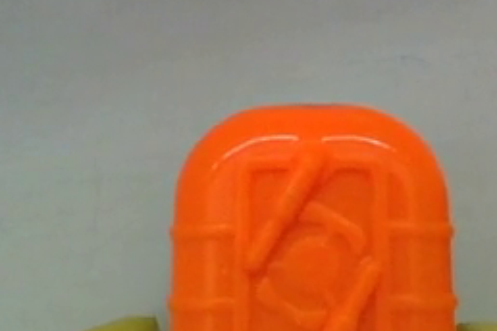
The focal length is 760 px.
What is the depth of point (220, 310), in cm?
6.4
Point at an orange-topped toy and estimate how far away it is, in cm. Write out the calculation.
Position in the image: (311, 305)
Edges: (174, 276), (451, 276)
Apparent size = 451 - 174 = 277 px
Physical size: about 2.4 cm
Distance = focal length * physical size / apparent size = 760 * 2.4 / 277 = 6.6 cm
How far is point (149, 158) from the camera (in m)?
0.102
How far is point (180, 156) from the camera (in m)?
0.102
